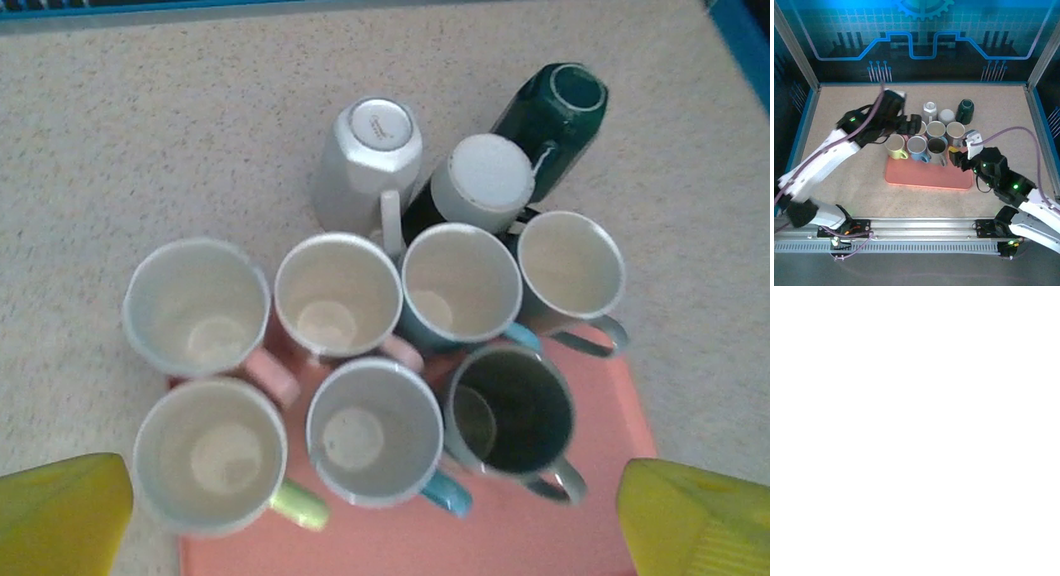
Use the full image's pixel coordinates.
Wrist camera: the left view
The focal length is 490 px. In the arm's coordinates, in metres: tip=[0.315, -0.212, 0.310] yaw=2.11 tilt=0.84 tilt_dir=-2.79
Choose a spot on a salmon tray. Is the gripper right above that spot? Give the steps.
Salmon tray: pixel (404, 556)
Going straight down, the gripper lands at: (303, 482)
Gap right in the picture ≈ 0.081 m
Gap up in the picture ≈ -0.051 m
Picture right, in the arm's axes = (cos(yaw), sin(yaw)) = (cos(2.11), sin(2.11)) = (-0.513, 0.858)
Picture up, in the arm's axes = (-sin(yaw), cos(yaw)) = (-0.858, -0.513)
Move = gap right * picture right + gap up * picture up = 0.081 * (-0.513, 0.858) + (-0.051) * (-0.858, -0.513) = (0.002, 0.096) m
Target = tip + move = (0.315, -0.212) + (0.002, 0.096) = (0.317, -0.116) m
Length of the move = sqrt(0.002^2 + 0.096^2) = 0.096 m
Lined up (within 0.02 m)? 0.096 >= 0.02, so no
